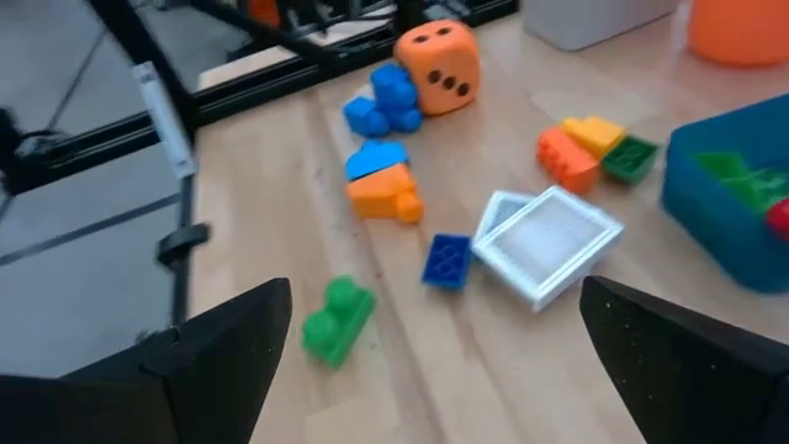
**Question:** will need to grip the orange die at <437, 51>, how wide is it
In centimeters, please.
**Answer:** 8.3 centimeters

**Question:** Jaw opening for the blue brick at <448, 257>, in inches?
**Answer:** 1.4 inches

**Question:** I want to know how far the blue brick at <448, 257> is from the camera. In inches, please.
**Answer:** 13.1 inches

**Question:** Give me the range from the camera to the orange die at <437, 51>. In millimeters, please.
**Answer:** 431 millimeters

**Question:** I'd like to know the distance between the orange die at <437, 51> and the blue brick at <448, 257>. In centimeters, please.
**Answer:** 23.7 centimeters

